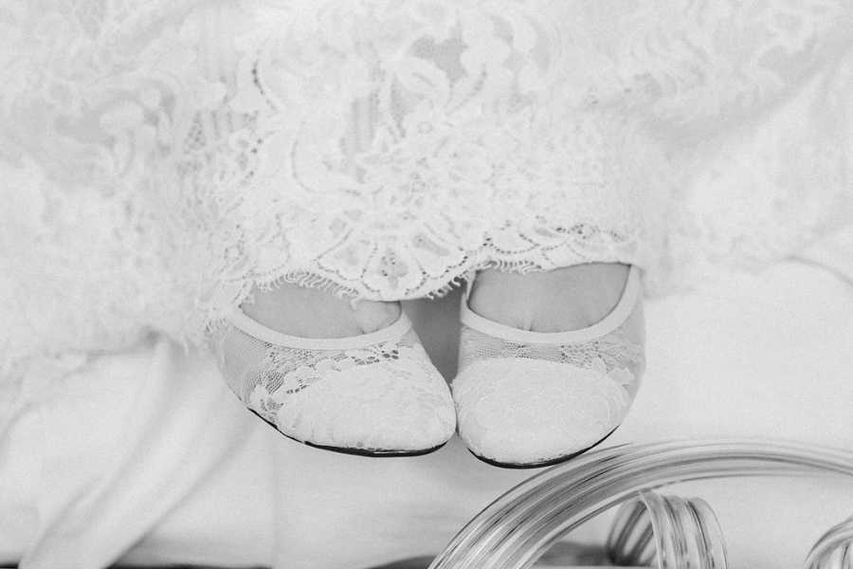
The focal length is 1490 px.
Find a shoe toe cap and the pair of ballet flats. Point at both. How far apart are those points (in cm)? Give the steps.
Shoe toe cap: at (372, 410), depth ~ 58.8 cm
Pair of ballet flats: at (422, 407), depth ~ 59.1 cm
Offset in the image plane ~ 1.9 cm
Depth offset = 59.1 - 58.8 = 0.3 cm
Total distance = sqrt(offset in the image plane**2 + depth offset**2) = sqrt(1.9**2 + 0.3**2) = 1.9 cm
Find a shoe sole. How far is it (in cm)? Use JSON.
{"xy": [353, 449], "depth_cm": 59.0}
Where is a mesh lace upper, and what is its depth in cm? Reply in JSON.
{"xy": [340, 391], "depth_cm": 59.7}
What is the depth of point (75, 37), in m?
0.646
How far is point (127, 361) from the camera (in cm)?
68.7
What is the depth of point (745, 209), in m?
0.746
